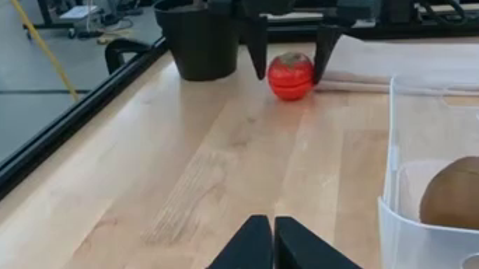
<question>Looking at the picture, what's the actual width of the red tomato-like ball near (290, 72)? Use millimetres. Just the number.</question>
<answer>50</answer>
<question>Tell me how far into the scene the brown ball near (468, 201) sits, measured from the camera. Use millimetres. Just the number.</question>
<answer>272</answer>
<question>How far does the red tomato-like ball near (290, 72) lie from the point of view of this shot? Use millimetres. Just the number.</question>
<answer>503</answer>
